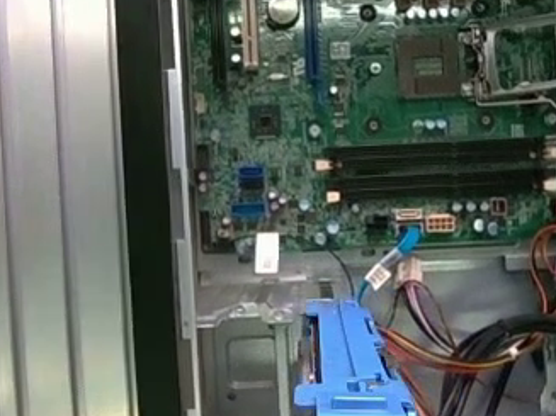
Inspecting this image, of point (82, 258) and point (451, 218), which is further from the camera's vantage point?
point (82, 258)

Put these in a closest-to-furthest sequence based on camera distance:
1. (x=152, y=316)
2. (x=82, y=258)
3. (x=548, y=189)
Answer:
(x=152, y=316)
(x=548, y=189)
(x=82, y=258)

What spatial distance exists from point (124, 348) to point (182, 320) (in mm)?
193

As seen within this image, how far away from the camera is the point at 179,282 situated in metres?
0.305

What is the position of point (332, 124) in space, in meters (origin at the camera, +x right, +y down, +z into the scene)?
(0.037, -0.056, 0.451)

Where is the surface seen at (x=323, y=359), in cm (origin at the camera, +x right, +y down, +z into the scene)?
(1.2, 4.0, 17.9)

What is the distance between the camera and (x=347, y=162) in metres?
0.445

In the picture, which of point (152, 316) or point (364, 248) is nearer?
point (152, 316)

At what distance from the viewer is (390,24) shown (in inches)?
17.60

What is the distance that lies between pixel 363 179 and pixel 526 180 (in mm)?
108

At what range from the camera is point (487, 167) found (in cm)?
44.2

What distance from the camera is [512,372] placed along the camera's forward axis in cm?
46.3

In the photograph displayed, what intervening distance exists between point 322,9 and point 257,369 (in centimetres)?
25.1

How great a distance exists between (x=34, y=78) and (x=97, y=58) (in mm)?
47

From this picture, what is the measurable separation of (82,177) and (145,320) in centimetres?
20.8

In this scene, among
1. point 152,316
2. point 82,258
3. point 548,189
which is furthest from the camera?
point 82,258

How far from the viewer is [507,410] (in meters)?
0.462

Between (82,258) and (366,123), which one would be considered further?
(82,258)

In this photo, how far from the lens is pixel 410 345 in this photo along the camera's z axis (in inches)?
15.78

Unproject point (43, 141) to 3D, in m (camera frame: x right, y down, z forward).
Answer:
(-0.165, -0.047, 0.479)

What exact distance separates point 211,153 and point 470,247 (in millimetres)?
188

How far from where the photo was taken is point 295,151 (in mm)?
452

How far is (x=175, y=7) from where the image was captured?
0.303m
